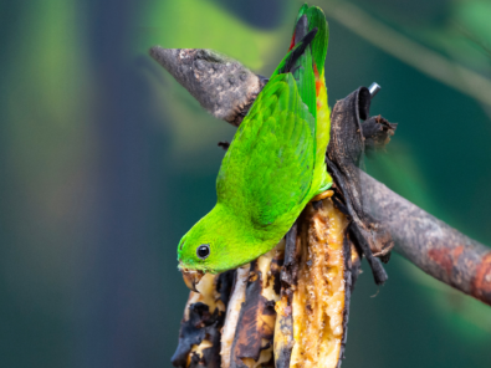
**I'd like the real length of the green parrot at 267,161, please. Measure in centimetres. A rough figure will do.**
13

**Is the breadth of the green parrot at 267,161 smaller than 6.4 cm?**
Yes

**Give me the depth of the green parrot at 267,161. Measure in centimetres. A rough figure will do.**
28

